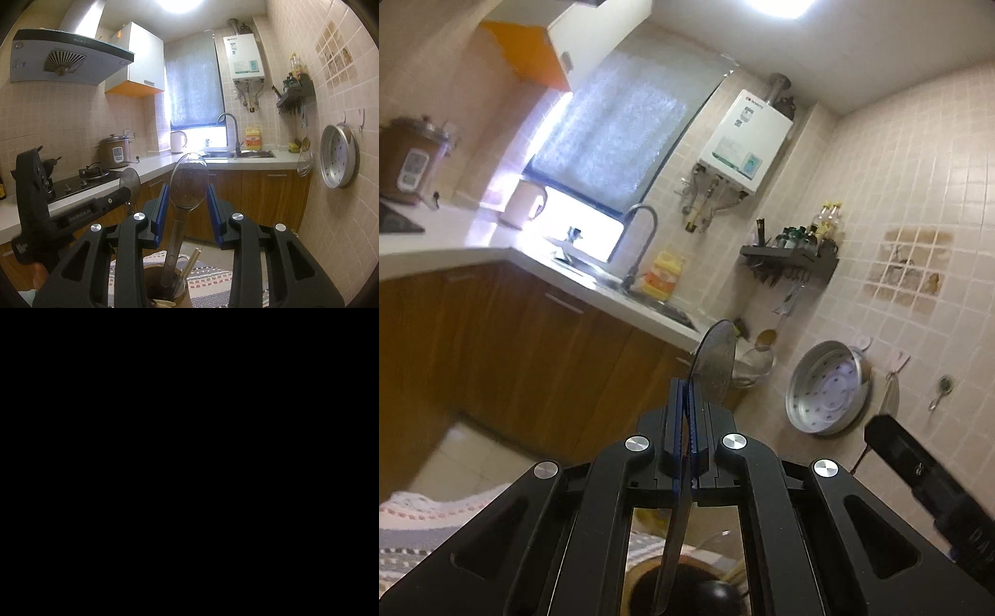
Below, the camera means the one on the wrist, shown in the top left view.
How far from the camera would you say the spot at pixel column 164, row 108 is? 166.3 cm, roughly.
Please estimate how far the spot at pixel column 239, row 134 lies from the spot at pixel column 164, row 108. It comes to 91.1 cm.
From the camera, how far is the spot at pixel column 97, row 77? Estimated at 91.2 cm.
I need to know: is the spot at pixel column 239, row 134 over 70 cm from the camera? Yes
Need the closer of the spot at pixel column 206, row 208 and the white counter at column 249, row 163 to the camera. The closer one is the white counter at column 249, row 163.
